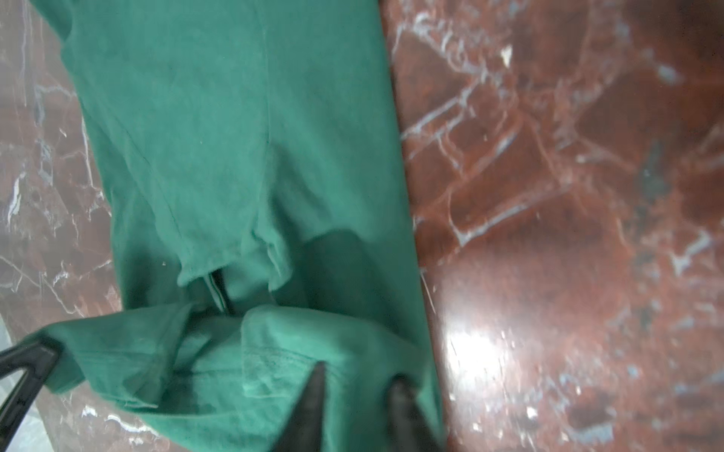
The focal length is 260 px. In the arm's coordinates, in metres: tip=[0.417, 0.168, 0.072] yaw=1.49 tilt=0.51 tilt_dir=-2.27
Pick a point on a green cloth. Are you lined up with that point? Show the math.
Green cloth: pixel (237, 106)
Going straight down, the gripper lands at: (392, 302)
Error right in the picture ~ -0.090 m
Error up in the picture ~ 0.105 m
Picture right, in the arm's axes = (cos(yaw), sin(yaw)) = (cos(1.49), sin(1.49)) = (0.081, 0.997)
Picture up, in the arm's axes = (-sin(yaw), cos(yaw)) = (-0.997, 0.081)
Move = error right * picture right + error up * picture up = -0.090 * (0.081, 0.997) + 0.105 * (-0.997, 0.081) = (-0.112, -0.081) m
Goal = tip + move = (0.417, 0.168) + (-0.112, -0.081) = (0.305, 0.087) m
Length of the move = sqrt((-0.112)**2 + (-0.081)**2) = 0.138 m
Lined up (within 0.02 m)? 0.138 >= 0.02, so no
